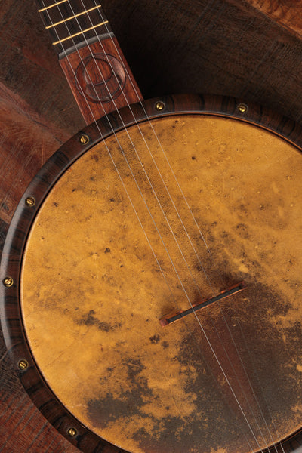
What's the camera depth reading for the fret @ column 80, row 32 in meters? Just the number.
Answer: 0.453
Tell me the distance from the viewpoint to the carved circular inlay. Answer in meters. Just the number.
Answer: 0.451
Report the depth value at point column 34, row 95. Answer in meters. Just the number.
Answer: 0.541
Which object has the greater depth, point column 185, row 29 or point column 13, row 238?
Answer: point column 185, row 29
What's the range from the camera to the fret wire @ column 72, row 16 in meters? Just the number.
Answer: 0.455
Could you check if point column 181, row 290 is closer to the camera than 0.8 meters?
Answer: Yes.
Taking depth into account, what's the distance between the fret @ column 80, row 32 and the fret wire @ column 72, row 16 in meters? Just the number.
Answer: 0.016
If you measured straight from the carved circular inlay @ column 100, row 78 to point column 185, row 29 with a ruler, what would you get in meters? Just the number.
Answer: 0.126
